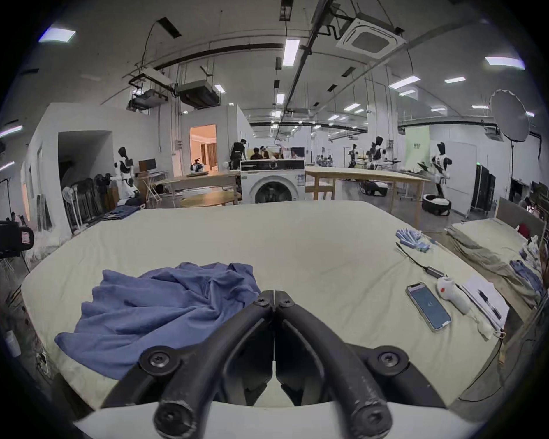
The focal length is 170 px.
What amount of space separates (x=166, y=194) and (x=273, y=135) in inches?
209.16

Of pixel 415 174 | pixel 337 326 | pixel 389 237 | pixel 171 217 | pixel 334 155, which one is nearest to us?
pixel 337 326

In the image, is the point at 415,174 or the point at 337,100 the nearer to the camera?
the point at 415,174

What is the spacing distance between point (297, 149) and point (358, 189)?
3552mm

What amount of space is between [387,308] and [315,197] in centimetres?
139.2

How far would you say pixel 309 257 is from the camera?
0.472 m

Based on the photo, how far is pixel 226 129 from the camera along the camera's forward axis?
17.942 ft

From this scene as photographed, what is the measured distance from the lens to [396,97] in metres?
4.206

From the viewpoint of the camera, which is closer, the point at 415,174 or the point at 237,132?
the point at 415,174

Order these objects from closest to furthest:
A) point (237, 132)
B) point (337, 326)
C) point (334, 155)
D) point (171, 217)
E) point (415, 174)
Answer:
point (337, 326)
point (171, 217)
point (415, 174)
point (237, 132)
point (334, 155)

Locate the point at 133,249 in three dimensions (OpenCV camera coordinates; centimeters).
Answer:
(-54.5, 11.7, 47.9)

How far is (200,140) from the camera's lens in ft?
19.160

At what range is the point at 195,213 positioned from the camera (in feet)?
3.020

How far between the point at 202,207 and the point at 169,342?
0.959 m

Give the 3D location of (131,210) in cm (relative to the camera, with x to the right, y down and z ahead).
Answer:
(-105.3, -6.7, 92.2)

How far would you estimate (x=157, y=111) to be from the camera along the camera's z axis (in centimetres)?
423.0

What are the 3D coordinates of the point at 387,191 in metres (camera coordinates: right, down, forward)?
(2.905, -0.720, 3.604)

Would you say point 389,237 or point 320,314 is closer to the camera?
point 320,314

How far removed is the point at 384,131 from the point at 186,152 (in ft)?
25.279

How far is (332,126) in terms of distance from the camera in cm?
642.7

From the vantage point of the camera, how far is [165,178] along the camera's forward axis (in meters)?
5.039

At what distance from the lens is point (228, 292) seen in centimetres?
28.3

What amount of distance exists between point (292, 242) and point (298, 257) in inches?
3.98
